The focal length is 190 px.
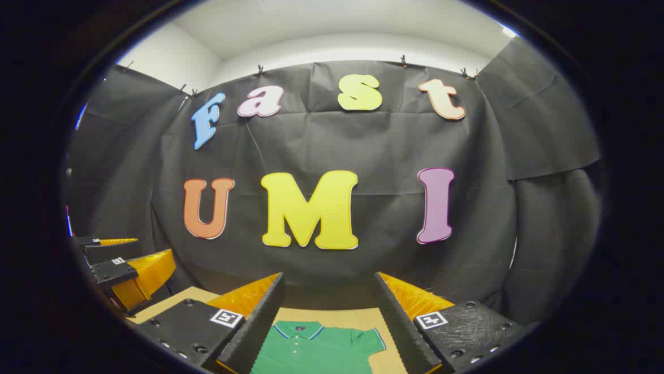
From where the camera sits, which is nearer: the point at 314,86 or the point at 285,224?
the point at 285,224

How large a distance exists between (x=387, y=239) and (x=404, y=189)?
20.9 cm

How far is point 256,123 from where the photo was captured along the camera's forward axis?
0.711m

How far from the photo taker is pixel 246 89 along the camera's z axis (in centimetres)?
79.6

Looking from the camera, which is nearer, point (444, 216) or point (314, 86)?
point (444, 216)

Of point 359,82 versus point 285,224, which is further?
point 359,82

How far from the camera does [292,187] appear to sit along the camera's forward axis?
64.5 cm

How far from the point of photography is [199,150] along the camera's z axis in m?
0.705

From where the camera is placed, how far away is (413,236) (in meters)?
0.580

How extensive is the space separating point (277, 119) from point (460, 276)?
1.105 metres

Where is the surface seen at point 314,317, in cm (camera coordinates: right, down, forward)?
(-7.1, 58.7, 54.4)

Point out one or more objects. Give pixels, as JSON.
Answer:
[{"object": "shirt", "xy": [313, 355]}]

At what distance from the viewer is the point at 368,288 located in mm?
580

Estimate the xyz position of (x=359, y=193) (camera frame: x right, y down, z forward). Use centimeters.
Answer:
(9.8, 2.4, 62.5)

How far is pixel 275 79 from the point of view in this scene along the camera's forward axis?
2.652 ft

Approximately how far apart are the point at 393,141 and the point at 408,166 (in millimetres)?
127

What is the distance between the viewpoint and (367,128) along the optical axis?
68.7 centimetres

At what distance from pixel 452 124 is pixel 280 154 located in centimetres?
77.8
